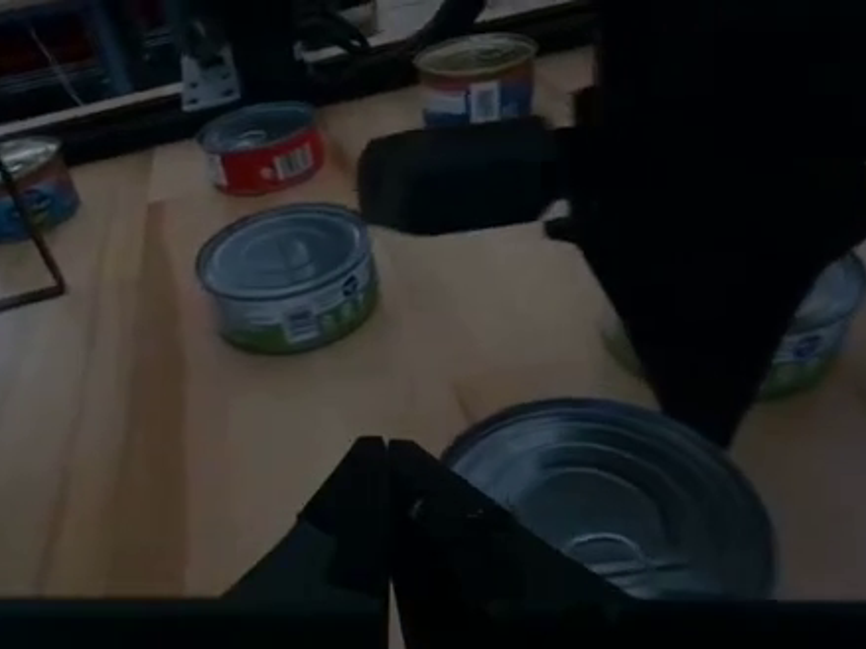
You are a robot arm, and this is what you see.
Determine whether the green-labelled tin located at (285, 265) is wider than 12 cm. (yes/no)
no
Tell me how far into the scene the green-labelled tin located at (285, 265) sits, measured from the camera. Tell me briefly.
The z-distance from the camera to the green-labelled tin located at (285, 265) is 28.7 cm.
